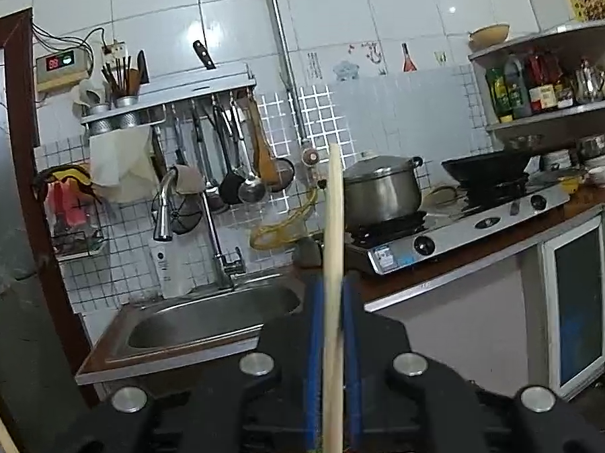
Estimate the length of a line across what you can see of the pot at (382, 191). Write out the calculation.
Real size ≈ 17.9 cm
Opposite edges: (383, 156), (383, 222)
Size in pixels = 222 - 156 = 66 px
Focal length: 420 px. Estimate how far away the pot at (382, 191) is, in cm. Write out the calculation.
Depth = focal length × real size / size in pixels = 420 × 17.9 / 66 = 113.9 cm
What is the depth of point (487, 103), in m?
1.698
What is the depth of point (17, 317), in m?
1.135
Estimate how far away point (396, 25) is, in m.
1.585
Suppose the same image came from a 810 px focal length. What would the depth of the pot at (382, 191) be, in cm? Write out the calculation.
Depth = focal length × real size / size in pixels = 810 × 17.9 / 66 = 219.7 cm
